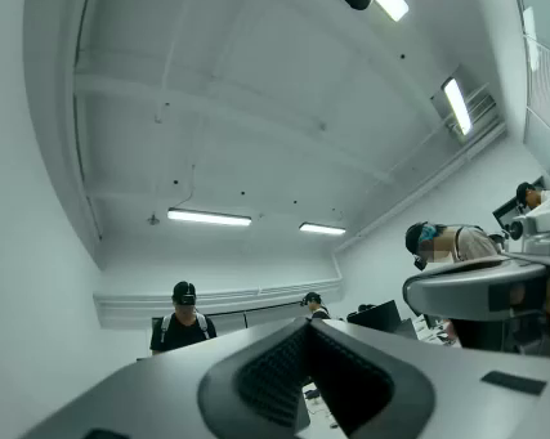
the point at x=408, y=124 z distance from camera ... 2.54 metres.
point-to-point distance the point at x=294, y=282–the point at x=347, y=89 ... 3.66 metres.
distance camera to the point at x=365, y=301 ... 3.84 metres.
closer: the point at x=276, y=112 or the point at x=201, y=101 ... The point at x=201, y=101.
